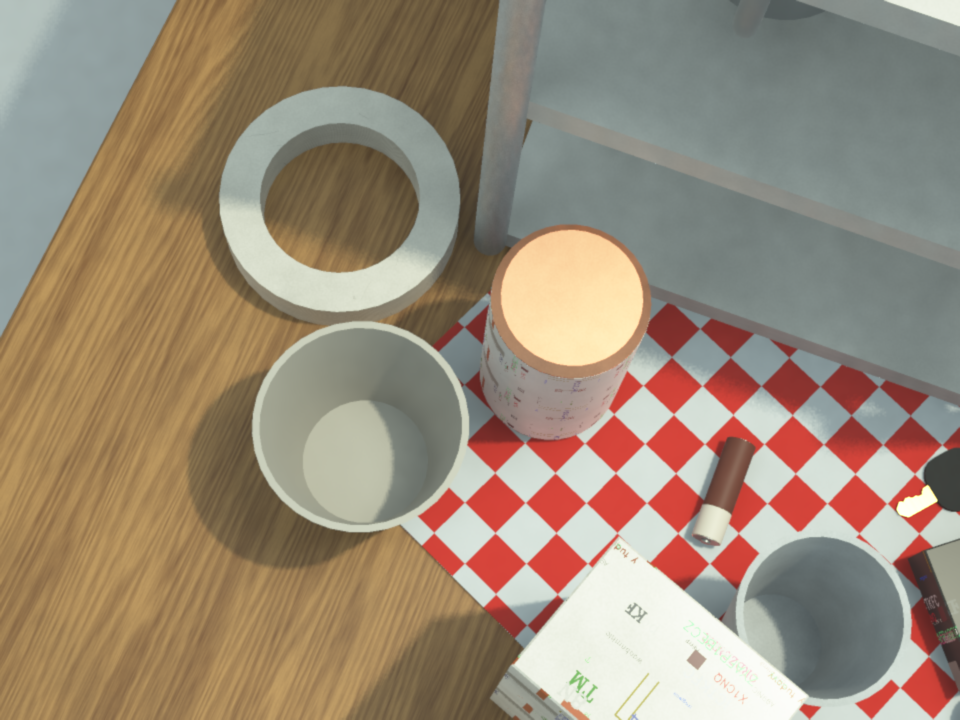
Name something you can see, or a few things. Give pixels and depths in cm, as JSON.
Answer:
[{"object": "cup", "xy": [360, 426], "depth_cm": 78.7}]

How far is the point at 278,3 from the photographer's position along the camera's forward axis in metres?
0.85

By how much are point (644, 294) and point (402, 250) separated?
0.493 feet

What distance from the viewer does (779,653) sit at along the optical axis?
76.7 cm

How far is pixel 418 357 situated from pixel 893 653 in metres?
0.23

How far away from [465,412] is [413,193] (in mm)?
154

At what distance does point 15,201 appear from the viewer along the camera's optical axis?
1.46 metres

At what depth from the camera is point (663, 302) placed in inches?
32.04

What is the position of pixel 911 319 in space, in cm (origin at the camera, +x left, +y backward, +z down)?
(-20.5, -79.9, -1.9)

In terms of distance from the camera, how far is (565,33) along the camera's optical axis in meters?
0.66

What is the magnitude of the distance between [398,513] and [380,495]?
1.4 centimetres

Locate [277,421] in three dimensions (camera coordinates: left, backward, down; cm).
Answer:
(8.9, -73.7, 2.7)

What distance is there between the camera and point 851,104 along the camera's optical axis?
2.166 ft

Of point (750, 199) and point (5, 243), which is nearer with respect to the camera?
point (750, 199)

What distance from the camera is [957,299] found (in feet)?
2.63

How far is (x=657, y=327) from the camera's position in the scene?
81.0 centimetres

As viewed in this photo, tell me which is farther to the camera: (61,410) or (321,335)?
(61,410)

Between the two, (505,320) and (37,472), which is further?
(37,472)
